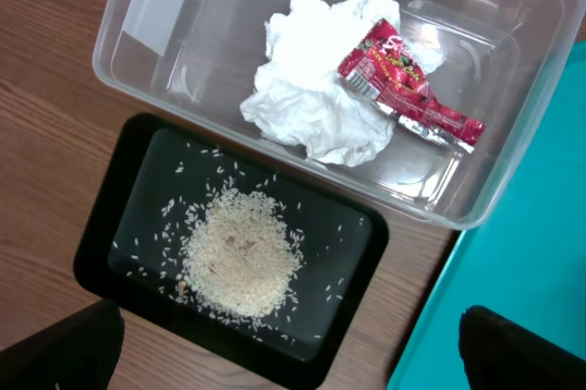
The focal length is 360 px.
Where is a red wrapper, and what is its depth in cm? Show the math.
Pixel: (380, 69)
Edges: (360, 44), (466, 150)
Size in the image = √((466 − 360)² + (150 − 44)²) = 150 px
True size ≈ 13.0 cm
Distance = focal length × true size ÷ size in the image = 360 × 13.0 ÷ 150 = 31.2 cm
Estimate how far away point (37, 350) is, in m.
0.07
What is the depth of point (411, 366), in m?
0.35
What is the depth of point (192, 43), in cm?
36.1
